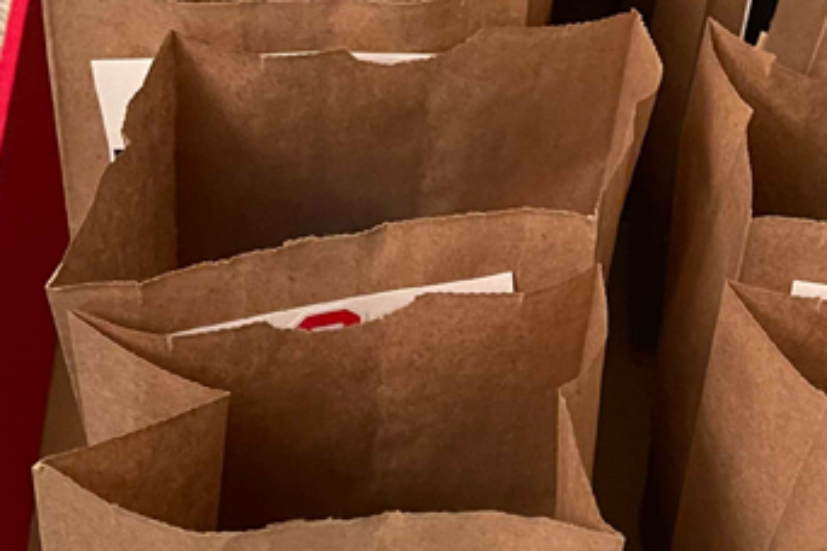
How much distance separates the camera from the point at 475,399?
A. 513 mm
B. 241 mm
A
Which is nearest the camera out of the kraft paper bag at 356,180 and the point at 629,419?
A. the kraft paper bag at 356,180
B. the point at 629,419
A
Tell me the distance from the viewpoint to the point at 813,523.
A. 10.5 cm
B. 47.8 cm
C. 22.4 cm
B
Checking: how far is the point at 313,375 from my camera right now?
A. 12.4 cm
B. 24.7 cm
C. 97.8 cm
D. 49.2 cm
D
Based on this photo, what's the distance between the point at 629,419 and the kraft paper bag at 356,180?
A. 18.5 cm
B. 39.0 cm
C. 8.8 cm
A
